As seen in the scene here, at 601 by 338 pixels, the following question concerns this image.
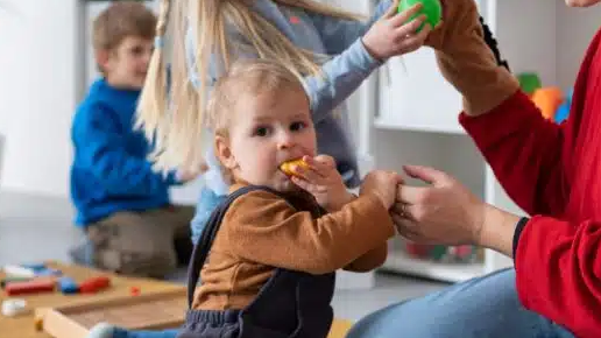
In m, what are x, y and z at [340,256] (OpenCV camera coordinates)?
(0.05, 0.12, 1.70)

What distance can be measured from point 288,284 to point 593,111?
18.8 inches

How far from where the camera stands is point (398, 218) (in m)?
1.72

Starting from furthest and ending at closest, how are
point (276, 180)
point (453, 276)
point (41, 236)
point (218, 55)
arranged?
point (41, 236), point (453, 276), point (218, 55), point (276, 180)

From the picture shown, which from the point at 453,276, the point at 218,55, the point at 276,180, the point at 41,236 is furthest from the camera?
the point at 41,236

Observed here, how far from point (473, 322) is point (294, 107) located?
41 centimetres

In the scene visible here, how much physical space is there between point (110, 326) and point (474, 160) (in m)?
1.61

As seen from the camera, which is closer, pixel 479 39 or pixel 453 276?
pixel 479 39

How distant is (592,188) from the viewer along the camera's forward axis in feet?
5.38

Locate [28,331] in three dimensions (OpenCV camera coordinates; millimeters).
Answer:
(-572, 342, 2698)

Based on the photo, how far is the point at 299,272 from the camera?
1774 millimetres

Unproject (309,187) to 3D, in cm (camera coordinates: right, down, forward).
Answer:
(1, 2, 172)

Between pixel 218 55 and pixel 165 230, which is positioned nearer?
pixel 218 55

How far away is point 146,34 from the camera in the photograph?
3.58 meters

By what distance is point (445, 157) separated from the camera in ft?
12.0

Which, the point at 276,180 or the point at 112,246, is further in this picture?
the point at 112,246

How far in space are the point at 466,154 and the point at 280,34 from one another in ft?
5.06

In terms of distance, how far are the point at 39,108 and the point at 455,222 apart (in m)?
3.59

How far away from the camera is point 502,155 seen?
6.14ft

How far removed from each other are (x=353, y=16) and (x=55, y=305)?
100cm

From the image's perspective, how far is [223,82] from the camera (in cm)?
182

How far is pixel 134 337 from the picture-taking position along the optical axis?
2.28 metres

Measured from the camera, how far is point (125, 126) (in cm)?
359
